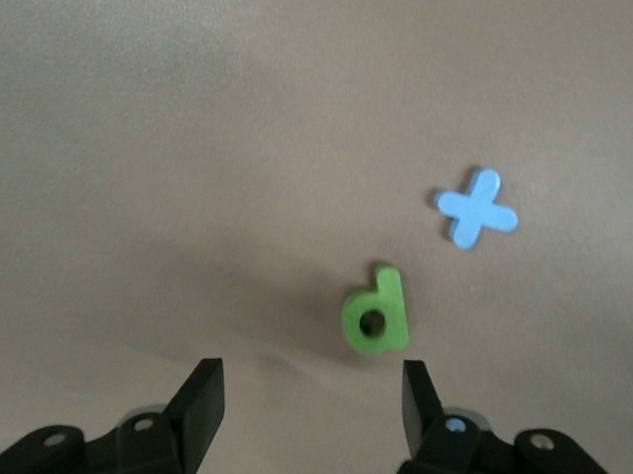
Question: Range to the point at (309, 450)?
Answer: 18.7 cm.

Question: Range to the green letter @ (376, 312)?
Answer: 17.3 cm.

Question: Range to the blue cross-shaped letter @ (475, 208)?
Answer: 15.8 cm.

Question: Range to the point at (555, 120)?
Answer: 15.7 cm.

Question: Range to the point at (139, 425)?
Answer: 11.5 cm.

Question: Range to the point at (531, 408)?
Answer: 17.9 cm.

